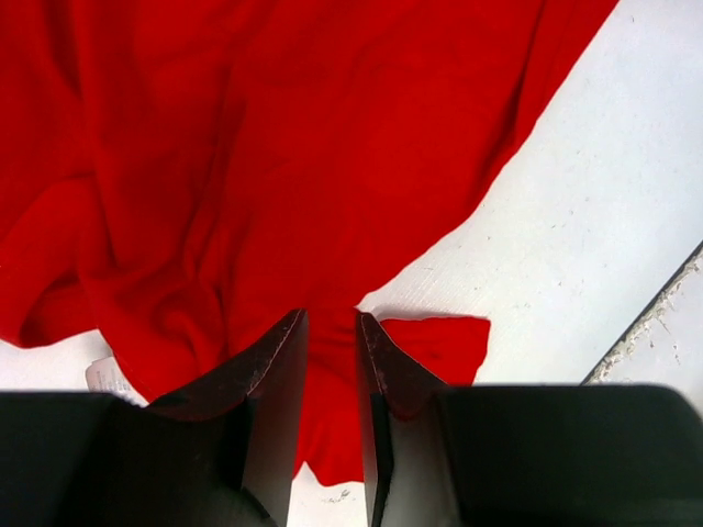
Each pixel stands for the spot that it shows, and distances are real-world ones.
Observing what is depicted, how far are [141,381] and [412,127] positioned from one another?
0.22 m

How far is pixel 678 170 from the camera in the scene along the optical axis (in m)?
0.36

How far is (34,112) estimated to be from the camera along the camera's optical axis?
0.656 feet

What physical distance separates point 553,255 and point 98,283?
1.049 feet

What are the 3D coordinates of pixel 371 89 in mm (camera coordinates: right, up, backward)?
(14, 105, -249)

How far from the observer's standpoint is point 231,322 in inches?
9.89

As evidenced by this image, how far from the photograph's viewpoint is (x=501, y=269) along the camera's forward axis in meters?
0.33

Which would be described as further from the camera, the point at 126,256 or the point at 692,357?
the point at 692,357

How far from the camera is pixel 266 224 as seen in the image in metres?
0.25

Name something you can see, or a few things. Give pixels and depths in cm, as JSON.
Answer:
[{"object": "small white label", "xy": [103, 376], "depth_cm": 25.0}]

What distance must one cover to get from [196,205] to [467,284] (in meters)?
0.20

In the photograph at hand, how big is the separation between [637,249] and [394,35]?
0.946ft

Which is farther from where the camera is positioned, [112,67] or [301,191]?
[301,191]

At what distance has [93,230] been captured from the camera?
0.22 meters

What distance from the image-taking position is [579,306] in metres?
0.37

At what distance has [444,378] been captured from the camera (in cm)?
34.1

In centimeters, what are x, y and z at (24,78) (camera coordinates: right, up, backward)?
(-14.8, 8.8, -19.5)

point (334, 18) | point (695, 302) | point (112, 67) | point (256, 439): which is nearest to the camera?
point (256, 439)
